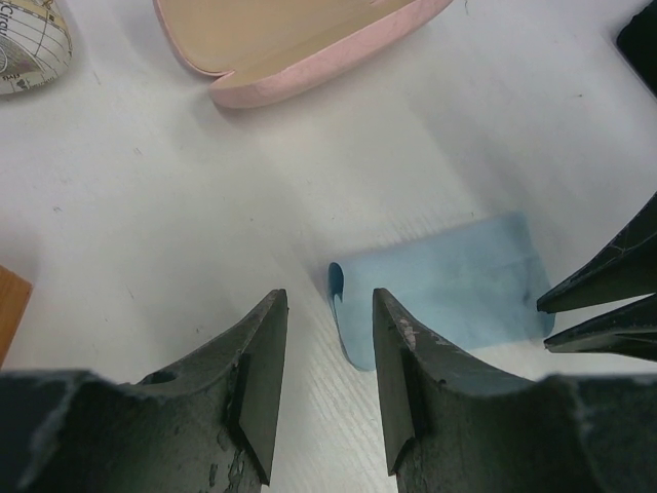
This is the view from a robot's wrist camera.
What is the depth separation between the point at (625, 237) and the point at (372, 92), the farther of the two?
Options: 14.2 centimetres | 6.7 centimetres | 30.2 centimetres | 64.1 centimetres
6.7 centimetres
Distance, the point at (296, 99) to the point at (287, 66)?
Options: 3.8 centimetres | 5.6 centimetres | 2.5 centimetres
5.6 centimetres
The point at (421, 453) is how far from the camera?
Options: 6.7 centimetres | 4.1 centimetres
6.7 centimetres
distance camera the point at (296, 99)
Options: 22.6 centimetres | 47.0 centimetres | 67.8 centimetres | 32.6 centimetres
22.6 centimetres
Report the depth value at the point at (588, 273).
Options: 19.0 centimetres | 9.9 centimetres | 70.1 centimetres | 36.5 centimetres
19.0 centimetres
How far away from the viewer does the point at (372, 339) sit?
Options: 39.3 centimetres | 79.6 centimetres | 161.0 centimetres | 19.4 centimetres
19.4 centimetres
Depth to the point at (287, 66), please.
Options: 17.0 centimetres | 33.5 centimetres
17.0 centimetres
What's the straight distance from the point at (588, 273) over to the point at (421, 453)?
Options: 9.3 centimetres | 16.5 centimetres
16.5 centimetres
